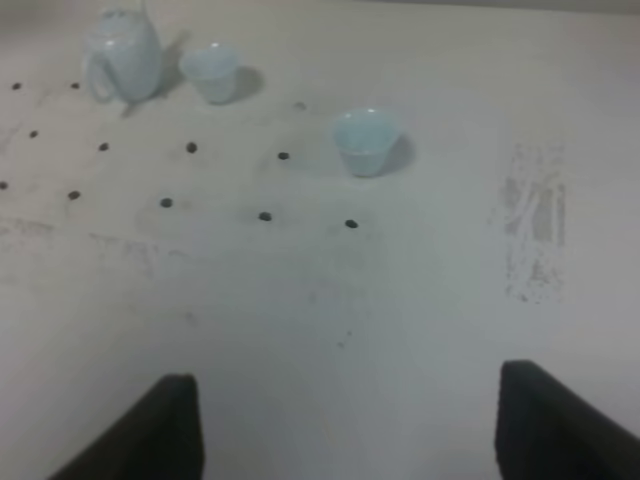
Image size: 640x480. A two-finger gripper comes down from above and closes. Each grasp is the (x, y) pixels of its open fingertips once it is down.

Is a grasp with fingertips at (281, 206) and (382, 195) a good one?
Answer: No

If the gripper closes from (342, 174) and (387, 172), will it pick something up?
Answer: No

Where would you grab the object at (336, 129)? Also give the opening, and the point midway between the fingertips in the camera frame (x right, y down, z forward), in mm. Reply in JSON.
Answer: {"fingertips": [[320, 157], [411, 152]], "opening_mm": 78, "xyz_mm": [37, -74, 522]}

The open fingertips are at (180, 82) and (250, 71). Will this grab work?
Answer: Yes

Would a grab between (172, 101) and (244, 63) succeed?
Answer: Yes

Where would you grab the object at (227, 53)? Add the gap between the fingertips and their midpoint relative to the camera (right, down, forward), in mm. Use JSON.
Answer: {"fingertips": [[176, 94], [253, 77]], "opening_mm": 78, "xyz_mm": [-107, -156, 613]}

